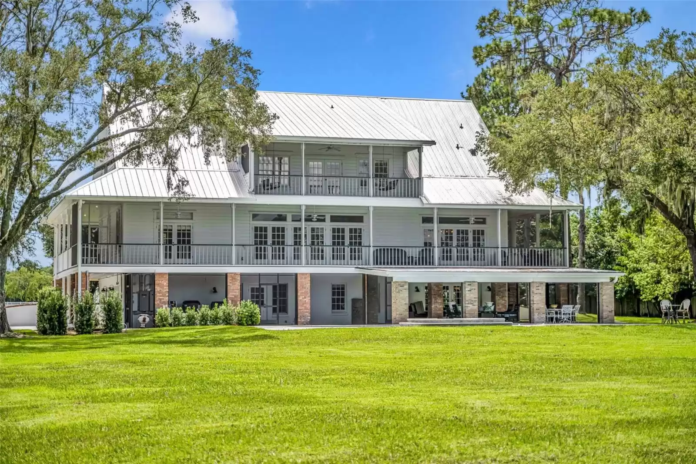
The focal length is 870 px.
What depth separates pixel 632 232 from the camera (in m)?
41.0

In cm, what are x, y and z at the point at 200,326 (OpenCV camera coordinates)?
(-454, 291, 2680)

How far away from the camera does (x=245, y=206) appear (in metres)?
33.1

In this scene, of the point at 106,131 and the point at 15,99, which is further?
the point at 106,131

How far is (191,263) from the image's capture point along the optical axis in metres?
30.8

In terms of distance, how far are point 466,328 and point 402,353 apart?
777 centimetres

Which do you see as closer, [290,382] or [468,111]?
[290,382]

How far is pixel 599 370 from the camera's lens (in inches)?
543

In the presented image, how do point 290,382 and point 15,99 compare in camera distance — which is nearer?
point 290,382

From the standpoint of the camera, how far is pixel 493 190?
34812 mm

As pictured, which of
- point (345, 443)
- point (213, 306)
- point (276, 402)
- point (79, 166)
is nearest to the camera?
point (345, 443)

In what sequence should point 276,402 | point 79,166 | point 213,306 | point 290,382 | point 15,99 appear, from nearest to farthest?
point 276,402
point 290,382
point 15,99
point 79,166
point 213,306

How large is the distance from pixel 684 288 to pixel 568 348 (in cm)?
2487

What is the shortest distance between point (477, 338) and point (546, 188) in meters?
12.7

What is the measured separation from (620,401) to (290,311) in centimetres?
2400

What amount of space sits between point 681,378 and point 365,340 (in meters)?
9.31

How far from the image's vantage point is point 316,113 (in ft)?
116

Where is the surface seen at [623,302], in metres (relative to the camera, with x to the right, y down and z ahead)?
(14.67, 3.75, 46.53)

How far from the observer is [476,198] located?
33.6m

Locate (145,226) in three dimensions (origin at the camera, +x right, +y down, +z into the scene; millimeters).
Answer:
(-7435, -215, 31969)

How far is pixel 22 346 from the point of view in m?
20.4

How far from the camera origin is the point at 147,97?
25812mm

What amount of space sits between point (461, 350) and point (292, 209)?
55.4 ft
